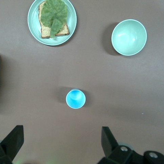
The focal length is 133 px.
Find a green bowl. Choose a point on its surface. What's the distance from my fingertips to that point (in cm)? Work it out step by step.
Where the fingertips would meet: at (62, 133), depth ~ 16.4 cm
Green bowl: at (129, 36), depth ~ 54.5 cm
Ahead = object depth - fingertip depth = 54.5 - 16.4 = 38.1 cm
Right of the fingertips ~ 25.0 cm
Down from the fingertips ~ -25.5 cm
Straight-line distance = sqrt(ahead**2 + right**2 + down**2) = sqrt(38.1**2 + 25.0**2 + (-25.5)**2) = 52.2 cm
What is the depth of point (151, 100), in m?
0.599
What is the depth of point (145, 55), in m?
0.567
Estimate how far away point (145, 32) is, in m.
0.509
